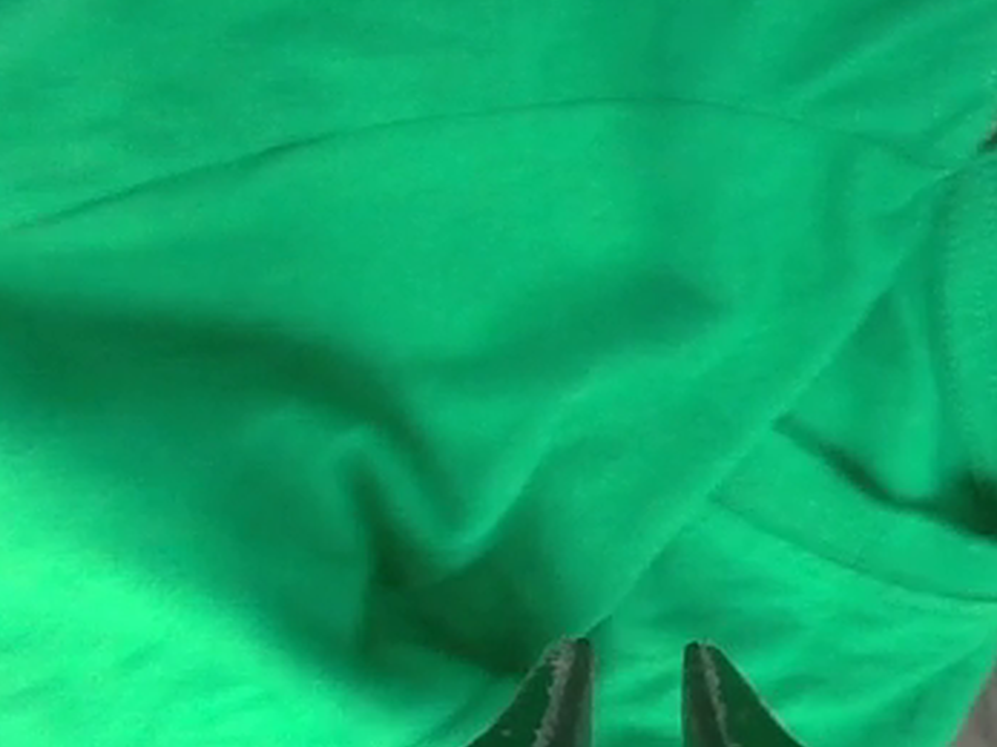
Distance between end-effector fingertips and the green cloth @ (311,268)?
~80 millimetres.
